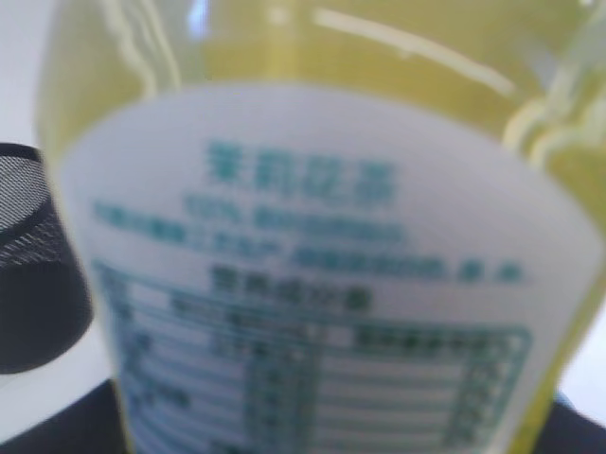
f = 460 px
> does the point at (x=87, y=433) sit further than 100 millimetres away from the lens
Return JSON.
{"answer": false}
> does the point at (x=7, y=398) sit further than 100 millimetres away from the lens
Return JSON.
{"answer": true}
